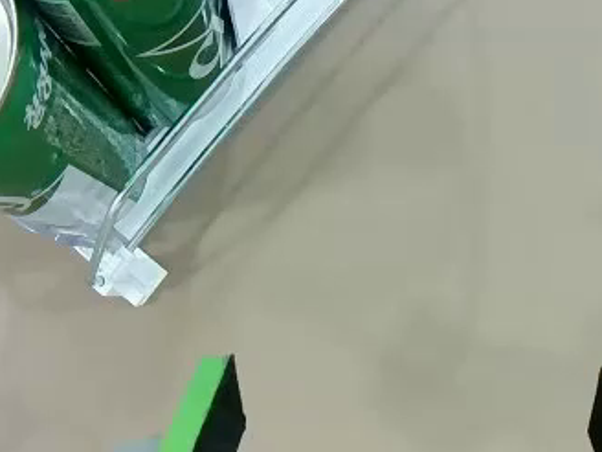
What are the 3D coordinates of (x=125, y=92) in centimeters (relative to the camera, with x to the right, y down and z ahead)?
(-5.9, -4.3, 21.1)

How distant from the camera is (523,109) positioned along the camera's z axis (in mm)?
269

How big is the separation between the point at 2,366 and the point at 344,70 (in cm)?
19.3

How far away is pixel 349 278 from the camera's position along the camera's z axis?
0.26m

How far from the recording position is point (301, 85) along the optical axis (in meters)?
0.27

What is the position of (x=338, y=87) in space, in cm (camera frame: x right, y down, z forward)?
(1.5, -5.7, 27.0)

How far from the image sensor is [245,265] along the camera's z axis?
0.867ft

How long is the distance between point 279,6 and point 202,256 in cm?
10.6

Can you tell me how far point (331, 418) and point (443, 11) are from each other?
0.18 m

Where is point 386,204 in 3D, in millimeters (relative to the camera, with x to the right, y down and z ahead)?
(34, -8, 266)

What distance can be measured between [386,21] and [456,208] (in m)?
0.09

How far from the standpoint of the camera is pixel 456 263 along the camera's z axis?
26.3 centimetres

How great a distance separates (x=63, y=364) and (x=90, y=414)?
2.3cm

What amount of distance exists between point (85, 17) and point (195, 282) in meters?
0.13

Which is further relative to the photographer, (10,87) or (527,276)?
(527,276)

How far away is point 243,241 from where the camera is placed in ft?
0.87

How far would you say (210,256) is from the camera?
26.5 cm

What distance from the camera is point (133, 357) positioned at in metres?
0.26

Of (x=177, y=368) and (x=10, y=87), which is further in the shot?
(x=177, y=368)

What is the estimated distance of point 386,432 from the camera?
0.844 ft
